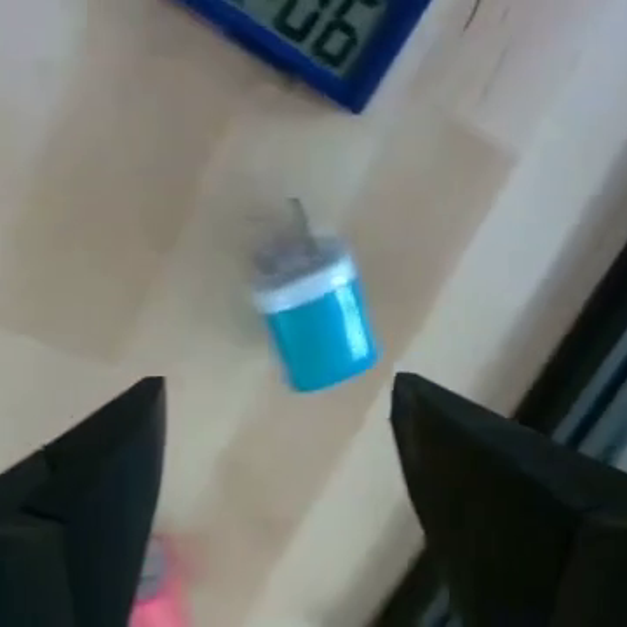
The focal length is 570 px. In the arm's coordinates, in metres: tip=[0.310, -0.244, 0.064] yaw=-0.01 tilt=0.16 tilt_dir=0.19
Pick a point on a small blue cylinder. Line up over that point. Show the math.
Small blue cylinder: at (314, 326)
Going straight down, the gripper lands at: (230, 286)
Offset right in the image ≈ 0.020 m
Offset up in the image ≈ -0.004 m
Image right, in the arm's axes = (cos(yaw), sin(yaw)) = (cos(-0.01), sin(-0.01)) = (1.000, -0.010)
Image up, in the arm's axes = (-sin(yaw), cos(yaw)) = (0.010, 1.000)
Move = offset right × image right + offset up × image up = 0.020 × (1.000, -0.010) + (-0.004) × (0.010, 1.000) = (0.020, -0.004) m
Goal = tip + move = (0.310, -0.244) + (0.020, -0.004) = (0.330, -0.248) m
Distance to move = √(0.020² + (-0.004)²) = 0.02040 m
Already lined up (within 0.02 m)? 0.02040 ≥ 0.02, so no
